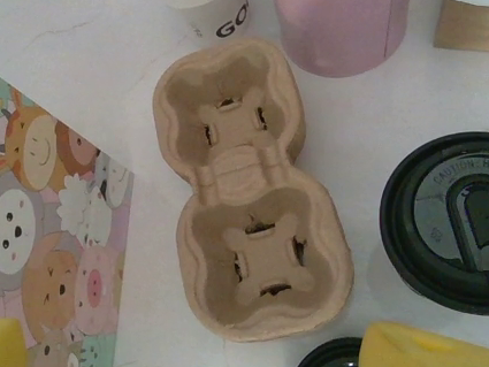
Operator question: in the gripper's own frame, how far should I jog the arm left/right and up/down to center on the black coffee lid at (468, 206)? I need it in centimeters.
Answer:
Right: 12.9 cm, then down: 3.2 cm.
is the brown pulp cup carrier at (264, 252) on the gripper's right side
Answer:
Yes.
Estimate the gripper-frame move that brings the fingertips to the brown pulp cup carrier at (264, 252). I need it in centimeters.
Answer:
Right: 5.2 cm, then down: 11.8 cm, then forward: 19.7 cm.
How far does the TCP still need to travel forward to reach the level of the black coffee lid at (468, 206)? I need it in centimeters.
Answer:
11.3 cm.
